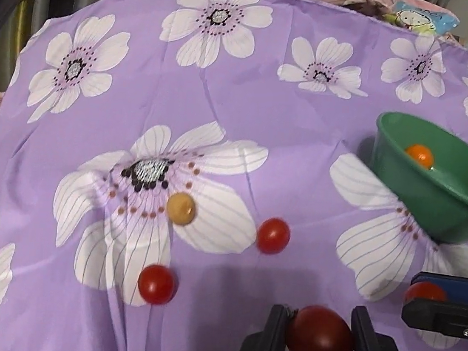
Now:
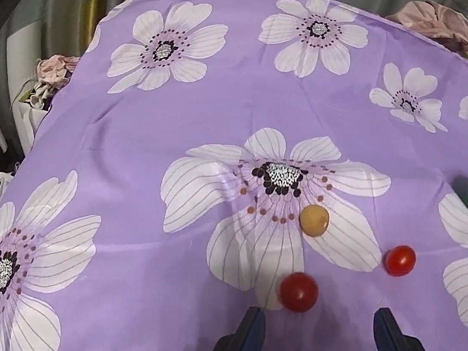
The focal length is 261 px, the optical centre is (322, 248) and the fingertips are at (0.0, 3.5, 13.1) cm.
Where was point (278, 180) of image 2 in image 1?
[145, 176]
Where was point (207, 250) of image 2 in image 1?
[75, 257]
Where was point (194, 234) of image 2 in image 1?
[71, 244]
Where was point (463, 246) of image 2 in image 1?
[361, 209]
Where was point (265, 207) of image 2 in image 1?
[135, 205]
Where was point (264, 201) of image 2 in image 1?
[134, 199]
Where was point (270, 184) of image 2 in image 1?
[137, 181]
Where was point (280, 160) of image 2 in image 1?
[156, 155]
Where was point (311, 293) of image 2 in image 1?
[168, 284]
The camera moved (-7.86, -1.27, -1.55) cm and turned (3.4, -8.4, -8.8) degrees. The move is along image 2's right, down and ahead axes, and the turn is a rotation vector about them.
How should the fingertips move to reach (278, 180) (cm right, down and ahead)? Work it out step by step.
In image 1: (145, 176)
Lens distortion: too large to triangulate
Depth ≈ 22.7 cm
Right of the camera ≈ -4.0 cm
Down from the camera ≈ -6.1 cm
From the fingertips = (right, down, depth) − fingertips = (-4.0, -6.1, 22.7) − (0.0, 3.5, 13.1) = (-4.0, -9.6, 9.6) cm
Is that point where the fingertips would close? no
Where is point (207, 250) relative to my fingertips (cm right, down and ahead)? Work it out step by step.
In image 1: (75, 257)
Lens distortion: too large to triangulate
Depth ≈ 16.1 cm
Right of the camera ≈ -7.6 cm
Down from the camera ≈ 0.1 cm
From the fingertips = (right, down, depth) − fingertips = (-7.6, 0.1, 16.1) − (0.0, 3.5, 13.1) = (-7.6, -3.4, 3.0) cm
Is that point where the fingertips would close? no
